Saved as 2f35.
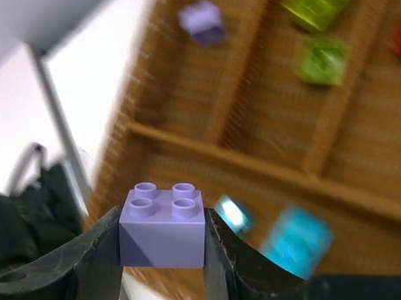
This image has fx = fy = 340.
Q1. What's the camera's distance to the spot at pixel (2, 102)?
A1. That's 0.487 m.

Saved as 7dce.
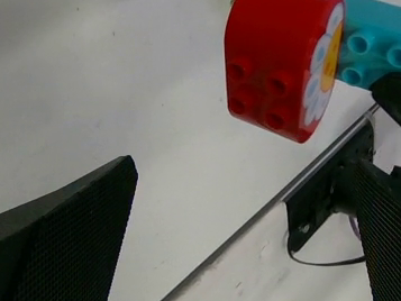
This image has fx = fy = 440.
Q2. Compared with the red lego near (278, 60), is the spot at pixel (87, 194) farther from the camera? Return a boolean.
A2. False

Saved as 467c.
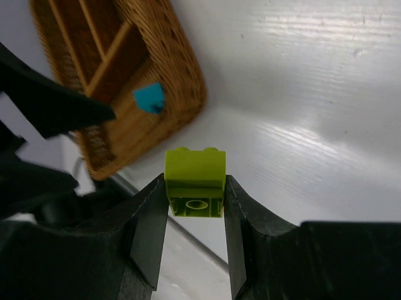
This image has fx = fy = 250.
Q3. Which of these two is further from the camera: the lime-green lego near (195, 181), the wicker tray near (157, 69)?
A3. The wicker tray.

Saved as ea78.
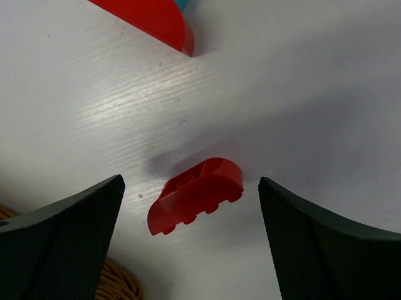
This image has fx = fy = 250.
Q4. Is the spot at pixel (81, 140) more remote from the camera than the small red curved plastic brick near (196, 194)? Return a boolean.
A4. True

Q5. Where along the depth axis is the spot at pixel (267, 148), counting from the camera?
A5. About 0.155 m from the camera.

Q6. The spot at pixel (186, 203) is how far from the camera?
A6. The depth is 0.142 m.

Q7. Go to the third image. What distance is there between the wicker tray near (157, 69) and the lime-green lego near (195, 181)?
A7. Around 0.165 m, point to point.

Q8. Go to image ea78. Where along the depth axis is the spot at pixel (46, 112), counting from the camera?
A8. I'd say 0.170 m.

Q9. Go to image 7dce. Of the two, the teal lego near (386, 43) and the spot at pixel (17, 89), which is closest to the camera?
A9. Looks like the teal lego near (386, 43).

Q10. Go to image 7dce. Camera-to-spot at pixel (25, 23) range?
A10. Maybe 0.232 m.

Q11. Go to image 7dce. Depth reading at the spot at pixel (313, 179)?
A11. That's 0.489 m.

